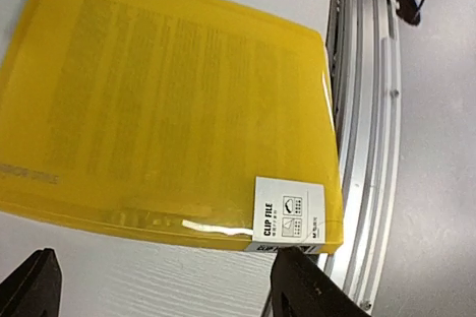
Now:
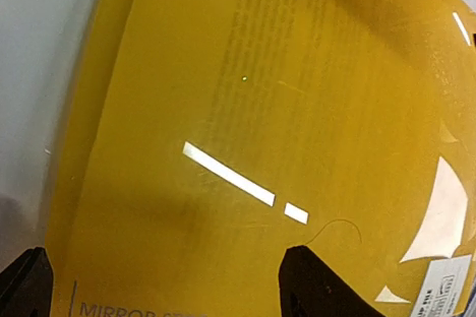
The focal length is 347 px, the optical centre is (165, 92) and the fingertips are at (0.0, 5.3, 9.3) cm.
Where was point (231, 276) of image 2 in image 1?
[76, 162]
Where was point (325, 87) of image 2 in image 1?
[129, 64]
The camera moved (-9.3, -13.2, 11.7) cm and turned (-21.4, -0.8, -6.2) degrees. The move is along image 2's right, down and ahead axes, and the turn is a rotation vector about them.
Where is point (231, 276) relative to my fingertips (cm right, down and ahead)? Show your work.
Same point in image 1: (76, 162)
Lens distortion: large, but it mostly cancels out here
With the camera's turn undone = (76, 162) rotated by (21.4, 0.8, 6.2) degrees = (81, 21)
Disparity in y = 21 - 276 = -255 px
Pixels from centre = 21 - 92 = -71 px
Depth = (focal length × move down - pixels from centre × move ahead) / disparity = (347 × (-13.2) - (-71) × 11.7) / (-255) = (-4580.4 - (-830.7)) / (-255) = -3749.7 / (-255) = 14.7 cm
Right of the camera ≈ 3.1 cm
Down from the camera ≈ 8.8 cm
From the fingertips = (right, down, depth) - fingertips = (3.1, 8.8, 14.7) - (0.0, 5.3, 9.3) = (3.1, 3.5, 5.4) cm
Between the fingers? no
